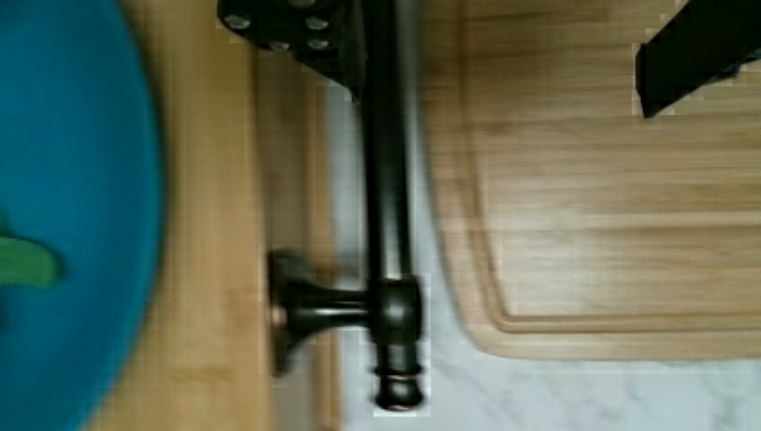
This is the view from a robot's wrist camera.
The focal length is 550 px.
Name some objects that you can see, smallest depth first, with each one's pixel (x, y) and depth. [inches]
1. green plastic object: [22, 263], 7.7 in
2. blue plate: [81, 164], 7.8 in
3. wooden cutting board: [573, 225], 11.7 in

